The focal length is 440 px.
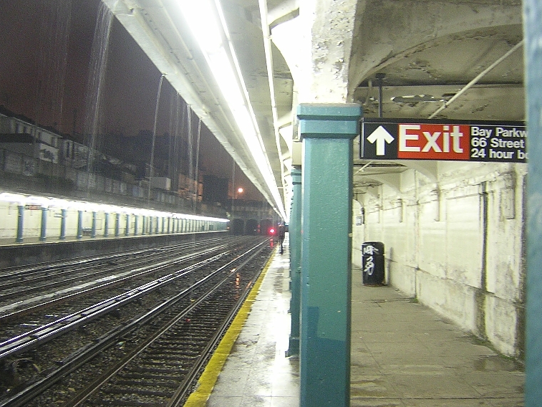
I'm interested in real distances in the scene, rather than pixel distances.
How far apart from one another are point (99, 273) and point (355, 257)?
36.8 ft

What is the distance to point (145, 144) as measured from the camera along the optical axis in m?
73.7

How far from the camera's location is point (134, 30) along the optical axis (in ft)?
14.5

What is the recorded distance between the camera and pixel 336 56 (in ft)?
10.7

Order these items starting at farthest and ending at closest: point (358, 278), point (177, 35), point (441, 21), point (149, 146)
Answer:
1. point (149, 146)
2. point (358, 278)
3. point (177, 35)
4. point (441, 21)

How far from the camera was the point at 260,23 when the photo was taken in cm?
434

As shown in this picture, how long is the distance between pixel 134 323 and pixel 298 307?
157 inches

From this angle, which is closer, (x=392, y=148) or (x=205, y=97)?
(x=392, y=148)

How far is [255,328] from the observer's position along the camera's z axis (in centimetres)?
815

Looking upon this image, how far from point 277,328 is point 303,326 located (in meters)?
5.12

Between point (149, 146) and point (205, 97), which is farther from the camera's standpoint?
point (149, 146)

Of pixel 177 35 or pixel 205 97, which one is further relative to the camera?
pixel 205 97

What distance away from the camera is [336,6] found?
3.06m

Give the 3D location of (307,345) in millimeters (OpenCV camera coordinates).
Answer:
(261, 1017, 3140)

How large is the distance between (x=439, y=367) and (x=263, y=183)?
52.8 feet

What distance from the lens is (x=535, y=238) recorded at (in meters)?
0.81

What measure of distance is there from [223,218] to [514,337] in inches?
2824

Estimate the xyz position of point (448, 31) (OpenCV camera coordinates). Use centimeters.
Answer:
(151, -146, 374)

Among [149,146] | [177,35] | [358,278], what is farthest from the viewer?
[149,146]

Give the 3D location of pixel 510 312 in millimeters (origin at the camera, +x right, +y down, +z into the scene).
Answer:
(3239, 1470, 5960)

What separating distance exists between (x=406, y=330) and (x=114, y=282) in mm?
9834

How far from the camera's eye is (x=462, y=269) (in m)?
7.67

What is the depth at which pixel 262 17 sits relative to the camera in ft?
12.7
